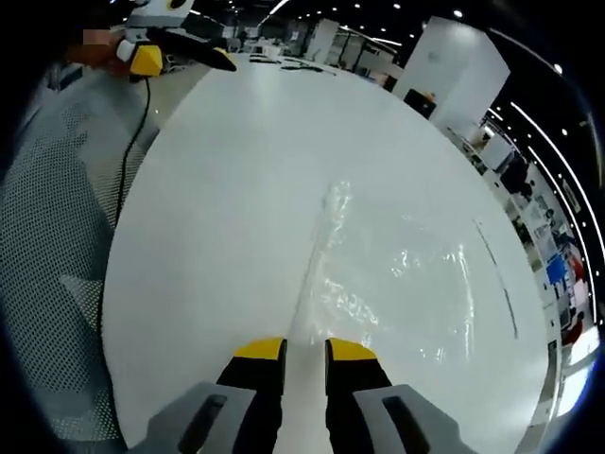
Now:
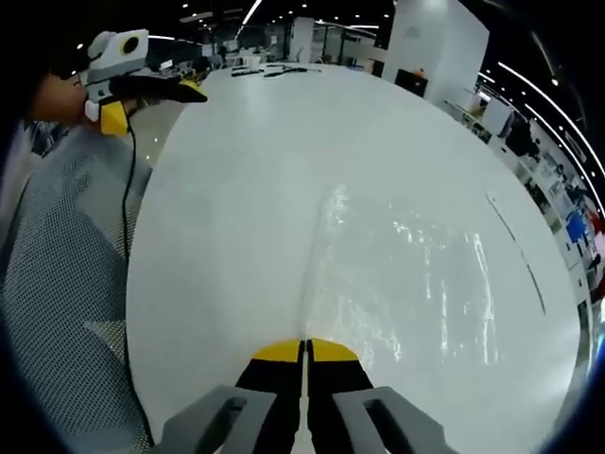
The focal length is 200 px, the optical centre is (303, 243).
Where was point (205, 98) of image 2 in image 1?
[234, 68]
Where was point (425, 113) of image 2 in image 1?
[429, 135]
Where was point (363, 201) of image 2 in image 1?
[365, 203]
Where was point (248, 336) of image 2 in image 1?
[241, 316]
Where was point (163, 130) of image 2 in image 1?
[166, 102]
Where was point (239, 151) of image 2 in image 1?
[251, 131]
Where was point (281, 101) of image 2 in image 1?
[296, 94]
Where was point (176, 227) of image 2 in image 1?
[176, 192]
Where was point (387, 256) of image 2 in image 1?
[383, 257]
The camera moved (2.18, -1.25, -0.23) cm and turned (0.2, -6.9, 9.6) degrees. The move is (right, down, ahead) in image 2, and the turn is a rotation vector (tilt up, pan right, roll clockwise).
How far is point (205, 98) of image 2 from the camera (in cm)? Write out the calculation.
Match in image 1: (234, 68)
Lens distortion: too large to triangulate
Depth ≈ 16.7 cm
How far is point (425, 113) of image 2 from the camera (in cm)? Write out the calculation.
Match in image 1: (429, 135)
Lens distortion: too large to triangulate
Depth ≈ 53.7 cm
